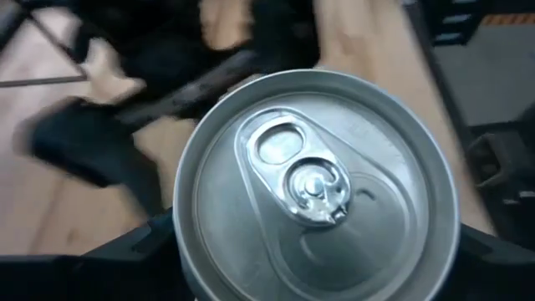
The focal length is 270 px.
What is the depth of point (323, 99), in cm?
8.7
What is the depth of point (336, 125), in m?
0.082
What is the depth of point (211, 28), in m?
0.489
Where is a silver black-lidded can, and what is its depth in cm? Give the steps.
Location: (316, 212)
Edge pixels: (175, 185), (453, 185)
Apparent span = 453 - 175 = 278 px
Real span: about 7.3 cm
Distance = focal length * real span / apparent span = 270 * 7.3 / 278 = 7.1 cm
